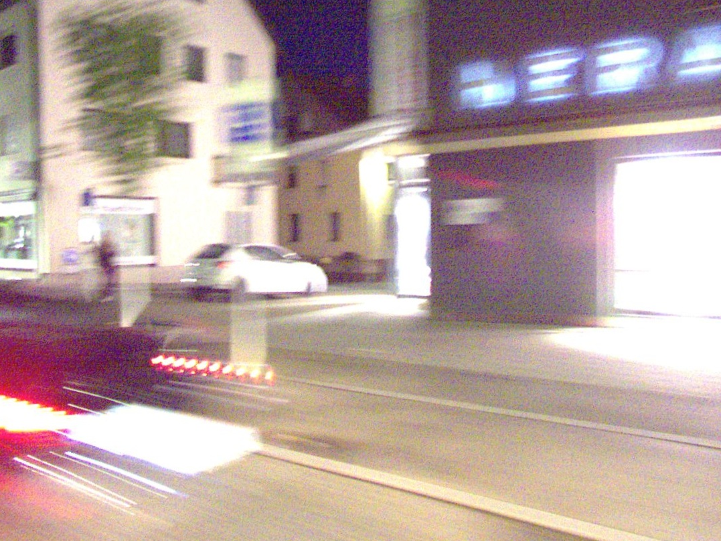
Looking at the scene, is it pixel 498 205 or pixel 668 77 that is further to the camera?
pixel 498 205

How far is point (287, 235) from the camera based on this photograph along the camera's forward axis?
119ft

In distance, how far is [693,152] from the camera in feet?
33.0

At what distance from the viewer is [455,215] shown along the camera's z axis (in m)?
11.5

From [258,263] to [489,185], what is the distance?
21.8ft

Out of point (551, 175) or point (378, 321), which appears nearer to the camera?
point (551, 175)

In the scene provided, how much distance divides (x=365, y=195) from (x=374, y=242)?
7.81 ft

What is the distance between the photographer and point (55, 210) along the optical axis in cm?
2031

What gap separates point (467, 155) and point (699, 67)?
11.2 ft

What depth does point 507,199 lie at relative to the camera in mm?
11118

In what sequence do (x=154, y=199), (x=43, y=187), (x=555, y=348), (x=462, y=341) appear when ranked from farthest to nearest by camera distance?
1. (x=154, y=199)
2. (x=43, y=187)
3. (x=462, y=341)
4. (x=555, y=348)

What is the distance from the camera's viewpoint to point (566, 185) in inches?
424

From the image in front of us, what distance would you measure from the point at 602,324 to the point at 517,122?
325 cm

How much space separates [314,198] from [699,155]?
84.9 feet

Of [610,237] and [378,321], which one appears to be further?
[378,321]

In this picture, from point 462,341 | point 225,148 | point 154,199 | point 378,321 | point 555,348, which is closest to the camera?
point 225,148

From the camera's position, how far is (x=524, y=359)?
26.7 ft

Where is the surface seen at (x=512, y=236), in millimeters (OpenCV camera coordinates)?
(2412, -553, 11115)

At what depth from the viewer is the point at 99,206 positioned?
21.6 m

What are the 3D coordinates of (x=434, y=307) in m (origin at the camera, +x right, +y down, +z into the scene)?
(1.47, 0.72, 13.97)

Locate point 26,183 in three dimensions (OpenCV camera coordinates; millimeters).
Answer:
(-10933, -2773, 20693)

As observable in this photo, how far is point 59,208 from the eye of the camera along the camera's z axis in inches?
803

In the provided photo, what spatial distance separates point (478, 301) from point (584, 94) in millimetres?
3544
